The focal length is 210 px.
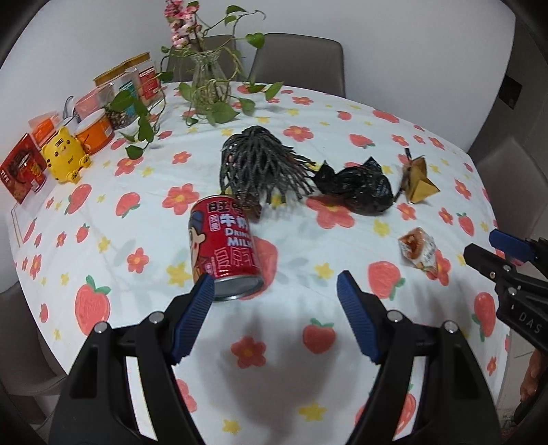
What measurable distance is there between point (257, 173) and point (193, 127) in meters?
0.263

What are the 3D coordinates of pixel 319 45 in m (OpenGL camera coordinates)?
(0.195, 0.785, -0.669)

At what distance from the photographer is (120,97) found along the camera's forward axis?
0.277 metres

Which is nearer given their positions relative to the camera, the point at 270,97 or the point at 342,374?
the point at 342,374

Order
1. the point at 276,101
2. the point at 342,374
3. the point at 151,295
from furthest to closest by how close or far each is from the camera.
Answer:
the point at 276,101, the point at 151,295, the point at 342,374

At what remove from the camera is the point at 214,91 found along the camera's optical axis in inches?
14.48

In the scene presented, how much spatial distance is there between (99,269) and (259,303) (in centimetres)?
22.5

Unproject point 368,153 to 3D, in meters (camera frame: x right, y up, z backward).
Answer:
(0.172, 0.127, -0.346)

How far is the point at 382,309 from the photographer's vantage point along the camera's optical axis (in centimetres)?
7.7

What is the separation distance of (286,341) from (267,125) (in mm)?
364

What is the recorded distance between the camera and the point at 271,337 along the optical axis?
18.4cm

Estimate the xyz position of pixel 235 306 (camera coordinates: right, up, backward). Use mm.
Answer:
(-40, -86, -201)

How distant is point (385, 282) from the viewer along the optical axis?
0.705 feet

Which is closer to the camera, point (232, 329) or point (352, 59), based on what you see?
point (232, 329)

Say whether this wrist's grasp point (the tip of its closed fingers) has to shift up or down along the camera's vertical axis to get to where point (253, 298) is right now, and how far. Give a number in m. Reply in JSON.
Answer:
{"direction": "down", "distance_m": 0.044}

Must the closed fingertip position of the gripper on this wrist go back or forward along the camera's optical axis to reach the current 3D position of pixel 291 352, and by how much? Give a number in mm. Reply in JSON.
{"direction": "forward", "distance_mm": 45}

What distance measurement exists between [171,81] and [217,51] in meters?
0.796

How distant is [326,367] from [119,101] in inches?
21.36

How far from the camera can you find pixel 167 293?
0.203m

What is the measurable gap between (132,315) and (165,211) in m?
0.148

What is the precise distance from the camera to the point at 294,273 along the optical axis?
222mm

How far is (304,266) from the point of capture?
0.227 m

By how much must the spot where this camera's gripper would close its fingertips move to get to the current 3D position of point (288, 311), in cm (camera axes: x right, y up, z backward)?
(1.4, -5.6, -6.9)

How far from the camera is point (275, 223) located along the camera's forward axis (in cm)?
25.8

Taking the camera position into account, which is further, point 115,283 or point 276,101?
point 276,101

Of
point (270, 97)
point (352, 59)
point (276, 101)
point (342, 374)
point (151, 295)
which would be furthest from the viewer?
point (352, 59)

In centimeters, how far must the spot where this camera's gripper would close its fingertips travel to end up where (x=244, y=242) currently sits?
5.9
